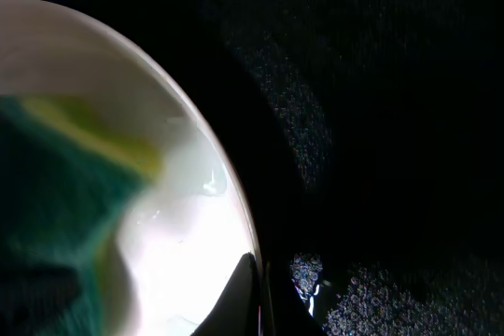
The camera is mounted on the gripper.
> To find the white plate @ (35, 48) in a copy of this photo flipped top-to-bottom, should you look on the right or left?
Left.
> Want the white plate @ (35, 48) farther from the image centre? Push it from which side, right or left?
Right.
